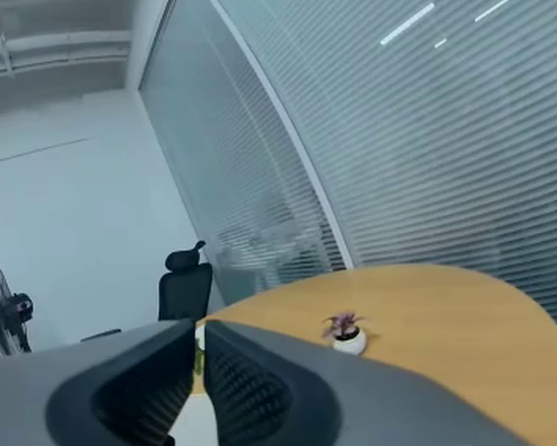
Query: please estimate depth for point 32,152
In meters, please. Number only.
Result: 1.090
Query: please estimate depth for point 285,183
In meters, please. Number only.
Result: 0.990
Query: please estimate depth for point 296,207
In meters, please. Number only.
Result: 0.997
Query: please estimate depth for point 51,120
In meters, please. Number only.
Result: 1.207
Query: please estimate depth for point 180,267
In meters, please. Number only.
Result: 1.372
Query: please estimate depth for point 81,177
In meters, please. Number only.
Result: 1.314
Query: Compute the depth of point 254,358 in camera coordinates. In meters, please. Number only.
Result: 0.070
